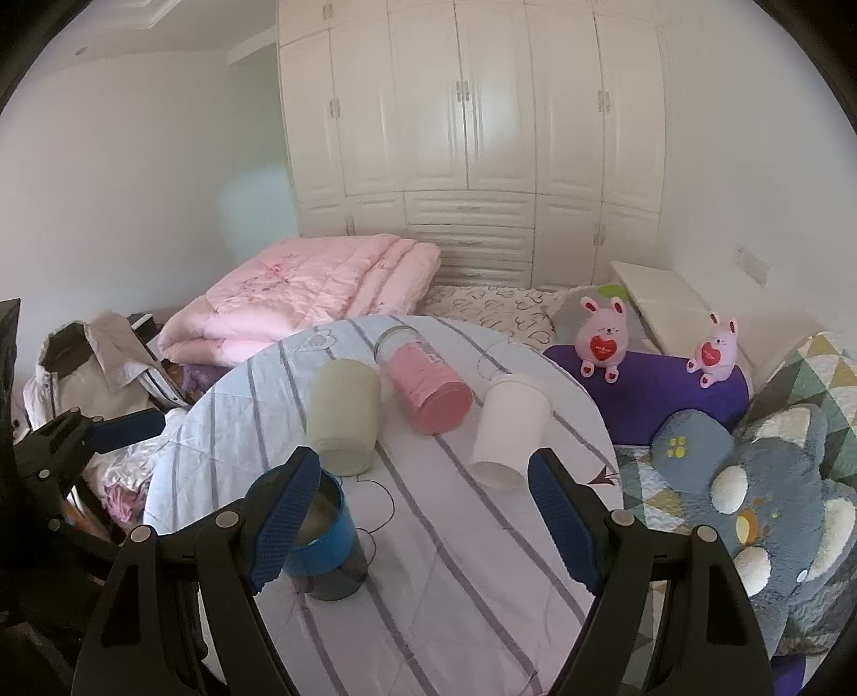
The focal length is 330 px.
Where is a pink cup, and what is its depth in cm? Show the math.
Pixel: (435, 397)
Edge pixels: (399, 398), (443, 360)
Apparent size = √((443 - 399)² + (398 - 360)²) = 58 px
True size ≈ 6.0 cm
Distance = focal length · true size / apparent size = 330 · 6.0 / 58 = 34.1 cm
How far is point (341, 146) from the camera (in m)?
1.674
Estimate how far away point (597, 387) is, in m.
0.614
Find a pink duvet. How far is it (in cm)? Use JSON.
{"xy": [301, 284], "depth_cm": 112.9}
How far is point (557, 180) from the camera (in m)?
1.514
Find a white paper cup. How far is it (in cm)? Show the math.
Pixel: (516, 411)
Edge pixels: (491, 487), (527, 376)
Apparent size = √((527 - 491)² + (487 - 376)²) = 117 px
True size ≈ 10.6 cm
Distance = focal length · true size / apparent size = 330 · 10.6 / 117 = 29.9 cm
